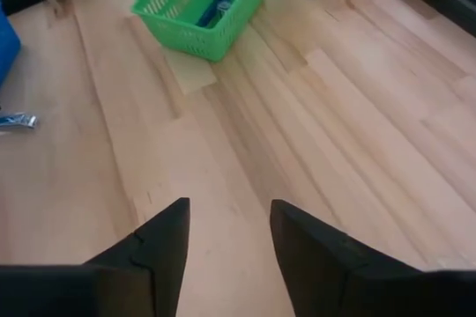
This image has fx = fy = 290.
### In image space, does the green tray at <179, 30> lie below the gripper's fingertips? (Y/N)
N

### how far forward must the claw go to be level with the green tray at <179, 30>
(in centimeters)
24 centimeters

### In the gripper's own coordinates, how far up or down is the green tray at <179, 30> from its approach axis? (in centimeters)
8 centimeters up

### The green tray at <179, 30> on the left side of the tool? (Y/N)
Y

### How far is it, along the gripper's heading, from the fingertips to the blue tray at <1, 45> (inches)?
12 inches

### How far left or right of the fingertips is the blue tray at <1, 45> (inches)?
11 inches left

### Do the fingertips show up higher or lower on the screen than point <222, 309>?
higher

